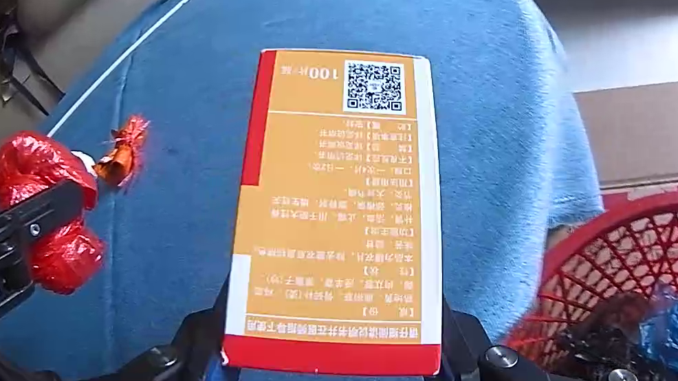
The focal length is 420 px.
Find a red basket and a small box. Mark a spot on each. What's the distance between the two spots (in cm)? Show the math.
Red basket: pixel (634, 245), depth ≈ 20.8 cm
Small box: pixel (336, 254), depth ≈ 8.9 cm
Offset across the image ≈ 19.2 cm
Depth offset = 20.8 - 8.9 = 11.9 cm
Total distance = √(offset across the image² + depth offset²) = √(19.2² + 11.9²) = 22.6 cm
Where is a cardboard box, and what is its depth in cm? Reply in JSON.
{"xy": [664, 136], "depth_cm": 33.0}
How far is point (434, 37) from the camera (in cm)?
30.1
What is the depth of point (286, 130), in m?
0.101
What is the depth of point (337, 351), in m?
0.080
